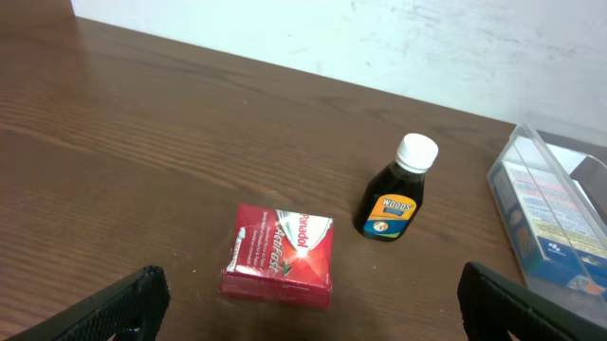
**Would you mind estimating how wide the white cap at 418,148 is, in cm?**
roughly 2.9 centimeters

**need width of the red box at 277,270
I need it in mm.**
roughly 76 millimeters

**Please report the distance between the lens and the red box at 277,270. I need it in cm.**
roughly 23.1 centimeters

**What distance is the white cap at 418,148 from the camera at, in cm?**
roughly 25.1 centimeters

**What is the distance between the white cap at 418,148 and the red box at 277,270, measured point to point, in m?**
roughly 0.148 meters

